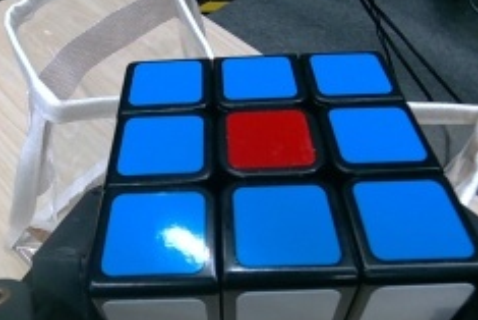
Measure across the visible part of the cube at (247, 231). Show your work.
Actual span ≈ 5.9 cm
Opposite edges: (97, 235), (471, 226)
Span in pixels = √((471 − 97)² + (235 − 226)²) = 374 px
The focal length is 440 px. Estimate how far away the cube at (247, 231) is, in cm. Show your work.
Distance = focal length × actual span / span in pixels = 440 × 5.9 / 374 = 6.9 cm
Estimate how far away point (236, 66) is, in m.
0.097
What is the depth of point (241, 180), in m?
0.077
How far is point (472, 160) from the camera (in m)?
0.166
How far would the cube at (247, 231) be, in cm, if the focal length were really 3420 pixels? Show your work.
Distance = focal length × actual span / span in pixels = 3420 × 5.9 / 374 = 54.0 cm
